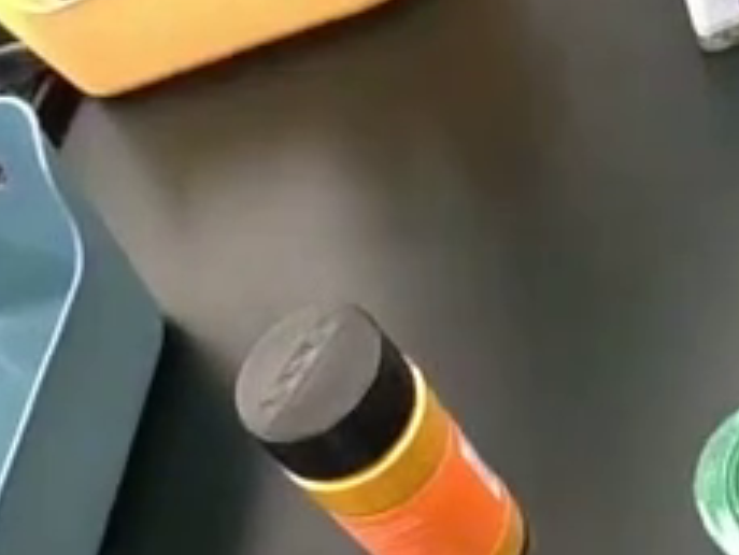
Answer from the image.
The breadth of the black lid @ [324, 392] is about 4.7 centimetres.
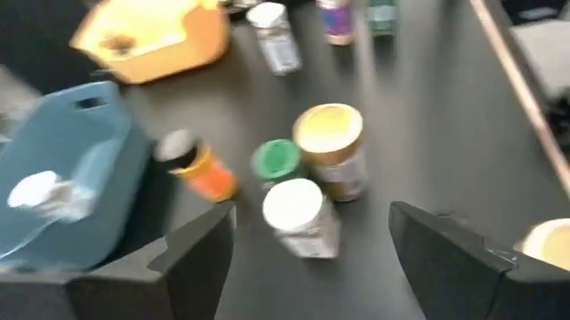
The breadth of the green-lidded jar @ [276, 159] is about 4.7 centimetres.
